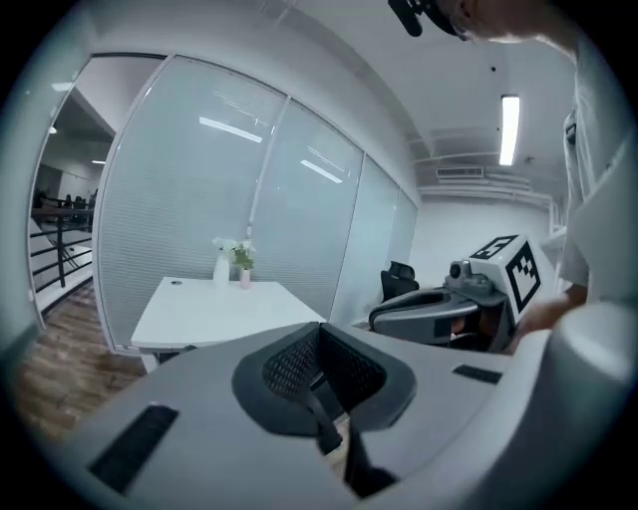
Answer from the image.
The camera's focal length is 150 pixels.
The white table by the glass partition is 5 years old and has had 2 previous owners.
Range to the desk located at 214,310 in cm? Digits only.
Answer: 57
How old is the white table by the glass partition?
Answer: The white table is 5 years old.
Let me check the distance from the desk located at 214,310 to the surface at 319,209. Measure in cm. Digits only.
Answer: 113
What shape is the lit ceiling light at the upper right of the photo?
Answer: It is a long, narrow rectangle.
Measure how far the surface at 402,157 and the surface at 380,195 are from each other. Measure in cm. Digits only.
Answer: 101
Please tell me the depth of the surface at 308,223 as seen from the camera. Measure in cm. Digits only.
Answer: 131
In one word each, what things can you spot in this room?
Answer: Table, vases, flowers, chair, light, railing, person, marker, gripper
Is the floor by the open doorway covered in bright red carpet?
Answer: No, the floor there is brown and looks like wood planks.
